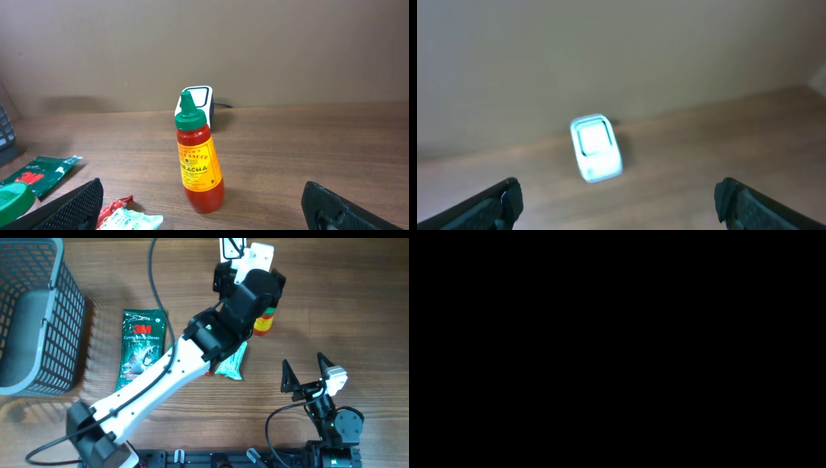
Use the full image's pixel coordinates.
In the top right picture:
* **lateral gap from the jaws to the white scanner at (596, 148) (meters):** left 0.055
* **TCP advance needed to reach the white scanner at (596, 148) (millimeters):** 309
